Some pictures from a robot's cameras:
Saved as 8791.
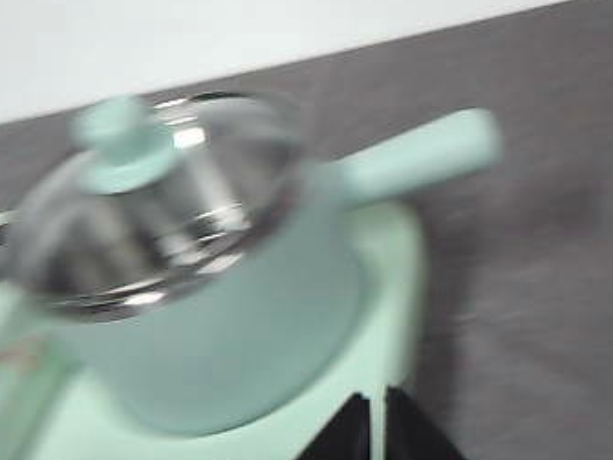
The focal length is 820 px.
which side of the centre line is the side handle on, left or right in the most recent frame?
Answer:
right
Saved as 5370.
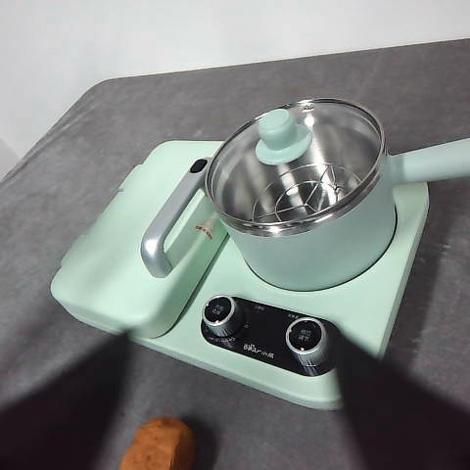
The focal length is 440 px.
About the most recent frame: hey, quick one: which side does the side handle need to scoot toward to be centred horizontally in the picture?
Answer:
right
